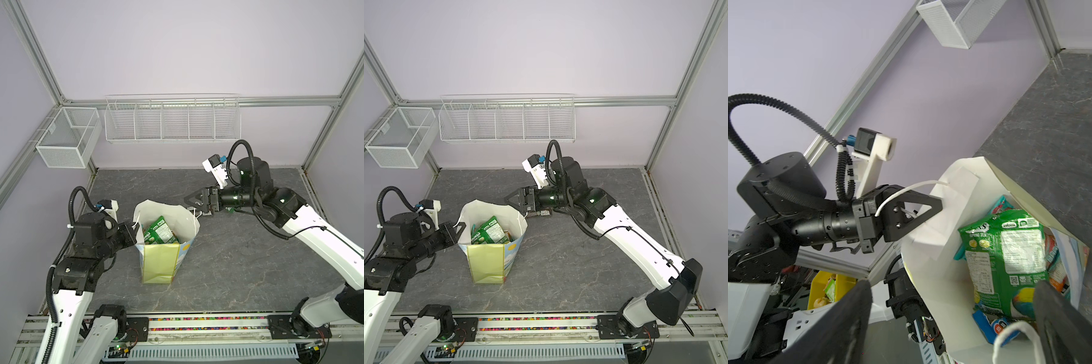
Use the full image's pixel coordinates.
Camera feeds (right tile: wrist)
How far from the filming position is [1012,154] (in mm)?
544

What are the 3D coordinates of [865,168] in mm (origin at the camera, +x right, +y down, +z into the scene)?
(-57, -18, 299)

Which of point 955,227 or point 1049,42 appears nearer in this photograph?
point 955,227

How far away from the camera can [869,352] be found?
654 mm

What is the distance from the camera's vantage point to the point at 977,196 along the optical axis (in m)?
0.308

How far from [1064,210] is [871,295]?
43.6cm

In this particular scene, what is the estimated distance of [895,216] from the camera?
287 mm

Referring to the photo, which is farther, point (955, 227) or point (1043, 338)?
point (955, 227)

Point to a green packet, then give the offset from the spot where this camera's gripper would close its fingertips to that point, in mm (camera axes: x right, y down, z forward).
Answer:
[1004,261], offset (123, 66, 195)

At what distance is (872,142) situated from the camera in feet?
0.940

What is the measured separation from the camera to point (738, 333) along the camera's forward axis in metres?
0.361

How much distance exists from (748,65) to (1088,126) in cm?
76.3

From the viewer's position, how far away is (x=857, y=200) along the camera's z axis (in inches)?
10.92

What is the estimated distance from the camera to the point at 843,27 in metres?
0.496

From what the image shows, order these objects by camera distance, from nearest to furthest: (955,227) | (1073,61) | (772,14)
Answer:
(955,227) → (772,14) → (1073,61)

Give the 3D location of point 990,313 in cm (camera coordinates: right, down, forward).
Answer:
(12.9, 19.6, 31.3)

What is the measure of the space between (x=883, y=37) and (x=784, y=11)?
0.637 ft

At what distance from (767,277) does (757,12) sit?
47.0 cm
